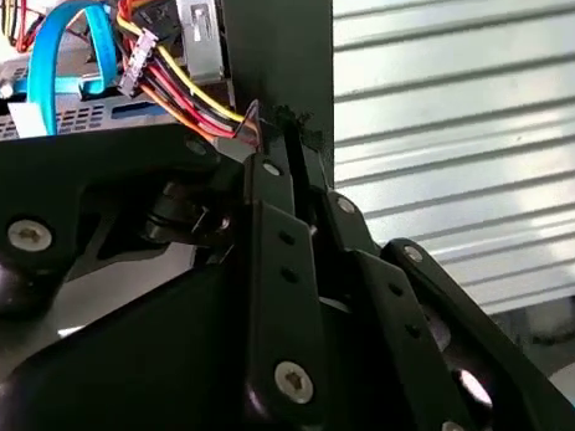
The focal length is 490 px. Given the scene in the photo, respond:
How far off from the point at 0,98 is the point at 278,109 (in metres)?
0.167

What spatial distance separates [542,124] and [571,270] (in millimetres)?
205

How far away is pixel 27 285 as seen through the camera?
2.54 inches

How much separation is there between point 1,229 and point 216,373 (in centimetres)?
3.7

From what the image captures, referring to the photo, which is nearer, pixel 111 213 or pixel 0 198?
pixel 0 198

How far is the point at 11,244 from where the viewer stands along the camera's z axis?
0.214ft

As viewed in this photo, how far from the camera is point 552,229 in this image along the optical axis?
0.510 meters

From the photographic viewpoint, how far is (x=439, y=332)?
0.373 feet

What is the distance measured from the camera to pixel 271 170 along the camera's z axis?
123 millimetres

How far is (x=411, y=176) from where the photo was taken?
0.430m

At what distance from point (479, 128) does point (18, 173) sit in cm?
40.1

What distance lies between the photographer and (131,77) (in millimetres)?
151

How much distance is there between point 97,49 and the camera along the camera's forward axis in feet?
0.649

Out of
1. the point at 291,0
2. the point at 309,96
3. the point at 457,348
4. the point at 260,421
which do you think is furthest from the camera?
the point at 309,96

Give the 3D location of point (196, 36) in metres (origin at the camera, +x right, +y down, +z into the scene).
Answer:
(-0.029, -0.058, 0.153)

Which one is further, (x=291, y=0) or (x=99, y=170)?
(x=291, y=0)

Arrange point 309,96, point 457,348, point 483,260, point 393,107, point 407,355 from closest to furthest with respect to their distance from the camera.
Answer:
1. point 407,355
2. point 457,348
3. point 309,96
4. point 393,107
5. point 483,260

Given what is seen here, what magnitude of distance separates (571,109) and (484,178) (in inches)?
3.45

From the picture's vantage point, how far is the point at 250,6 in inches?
5.78

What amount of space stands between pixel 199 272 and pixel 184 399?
27 millimetres

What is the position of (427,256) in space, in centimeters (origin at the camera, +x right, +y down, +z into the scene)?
(3.5, 1.0, 12.7)

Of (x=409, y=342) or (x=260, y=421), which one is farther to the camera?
(x=409, y=342)

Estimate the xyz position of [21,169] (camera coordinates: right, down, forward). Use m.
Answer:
(-0.044, -0.008, 0.077)
